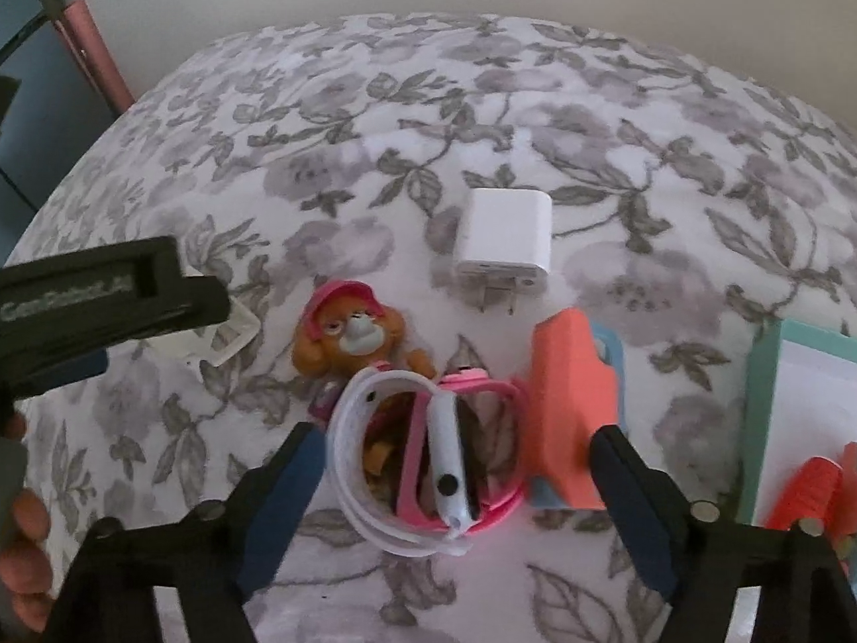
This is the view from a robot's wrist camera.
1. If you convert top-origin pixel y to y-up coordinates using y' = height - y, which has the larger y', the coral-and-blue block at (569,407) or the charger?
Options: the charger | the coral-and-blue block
the charger
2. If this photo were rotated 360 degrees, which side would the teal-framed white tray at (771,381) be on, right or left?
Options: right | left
right
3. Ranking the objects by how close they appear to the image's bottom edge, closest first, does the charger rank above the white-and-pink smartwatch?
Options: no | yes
no
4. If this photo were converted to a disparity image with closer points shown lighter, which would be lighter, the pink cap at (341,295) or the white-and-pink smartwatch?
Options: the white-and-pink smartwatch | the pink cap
the white-and-pink smartwatch
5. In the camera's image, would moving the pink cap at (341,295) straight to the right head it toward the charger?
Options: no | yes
yes
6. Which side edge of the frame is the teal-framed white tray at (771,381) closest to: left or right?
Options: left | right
right
